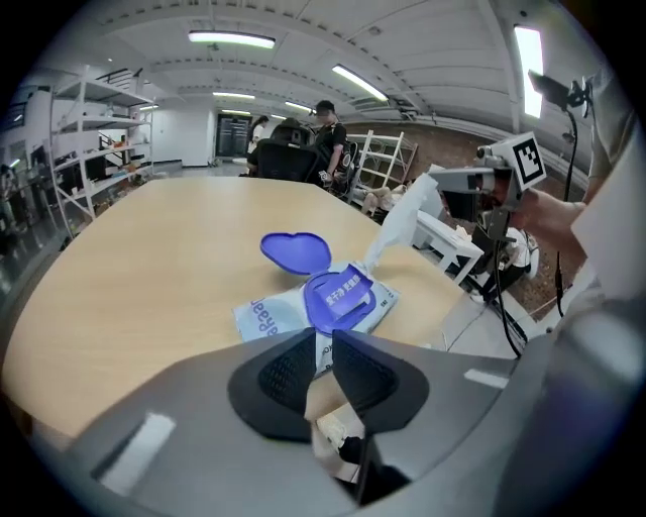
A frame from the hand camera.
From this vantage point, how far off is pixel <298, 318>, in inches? 5.7 in
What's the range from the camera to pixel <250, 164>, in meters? 1.161 m
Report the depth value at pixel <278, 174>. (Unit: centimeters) 117.4 cm
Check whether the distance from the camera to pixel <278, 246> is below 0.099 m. no
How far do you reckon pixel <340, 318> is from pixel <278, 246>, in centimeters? 12.6 cm
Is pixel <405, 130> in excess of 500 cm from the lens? no
